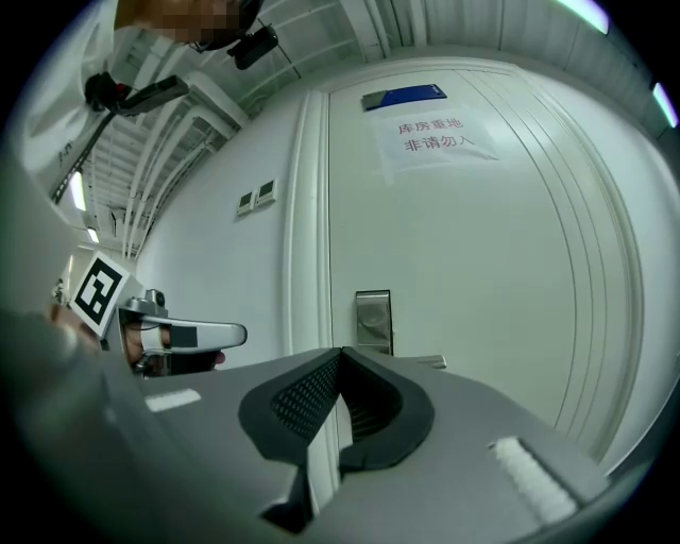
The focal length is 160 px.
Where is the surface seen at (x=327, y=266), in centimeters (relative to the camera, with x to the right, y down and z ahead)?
(-3.2, -1.0, 36.4)

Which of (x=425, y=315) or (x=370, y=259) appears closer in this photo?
(x=425, y=315)

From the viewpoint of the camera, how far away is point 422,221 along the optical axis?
30.0 cm

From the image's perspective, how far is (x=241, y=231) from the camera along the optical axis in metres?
0.512

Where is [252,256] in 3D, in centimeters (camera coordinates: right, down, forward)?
(-28.0, -4.3, 46.5)

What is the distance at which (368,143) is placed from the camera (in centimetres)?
37.7

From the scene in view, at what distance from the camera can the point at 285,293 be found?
14.23 inches

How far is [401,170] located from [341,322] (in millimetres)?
375

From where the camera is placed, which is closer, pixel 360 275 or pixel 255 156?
pixel 360 275

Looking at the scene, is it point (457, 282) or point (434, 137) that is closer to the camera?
point (457, 282)

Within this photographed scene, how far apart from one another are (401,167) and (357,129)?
0.222 m

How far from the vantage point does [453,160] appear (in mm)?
285

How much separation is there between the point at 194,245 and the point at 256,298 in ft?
2.100

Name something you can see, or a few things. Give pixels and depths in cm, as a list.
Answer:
- plate (374, 317): 30.1 cm

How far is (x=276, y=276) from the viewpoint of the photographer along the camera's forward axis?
0.412 meters

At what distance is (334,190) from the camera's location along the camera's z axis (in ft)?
1.289

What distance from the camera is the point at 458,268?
0.860ft

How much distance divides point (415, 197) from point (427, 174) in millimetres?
67
